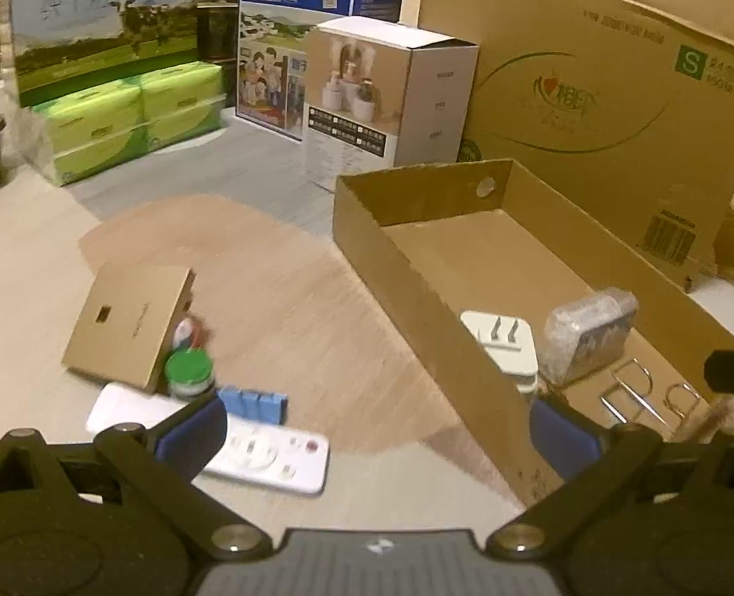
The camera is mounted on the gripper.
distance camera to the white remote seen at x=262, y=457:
26.2 cm.
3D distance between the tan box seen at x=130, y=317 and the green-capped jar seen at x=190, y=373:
6.4 cm.
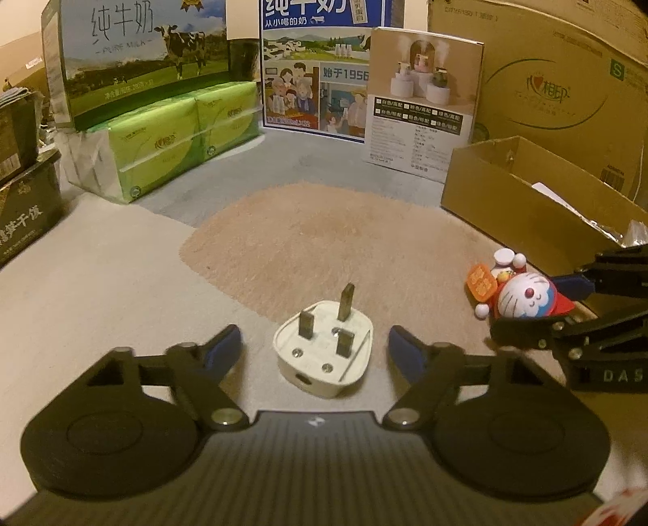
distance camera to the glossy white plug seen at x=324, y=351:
14.4 cm.
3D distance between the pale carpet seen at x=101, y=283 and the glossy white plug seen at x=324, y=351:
18.8 cm.
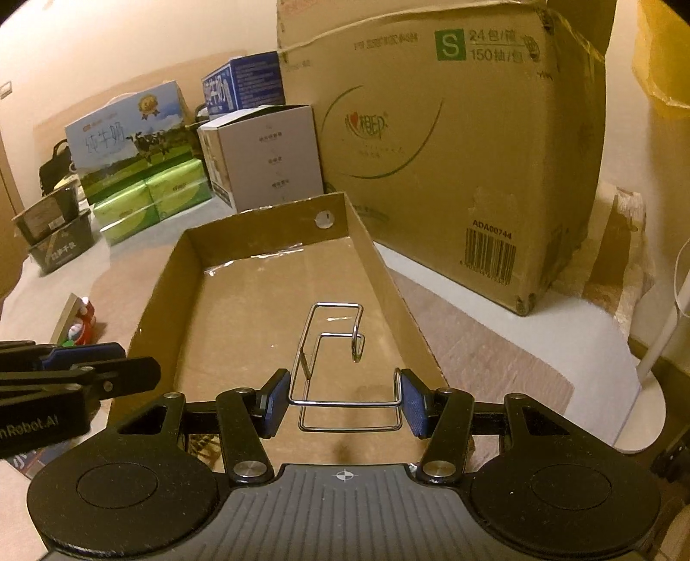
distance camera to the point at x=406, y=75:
24.0 cm.
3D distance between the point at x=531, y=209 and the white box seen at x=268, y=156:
31.5 cm.
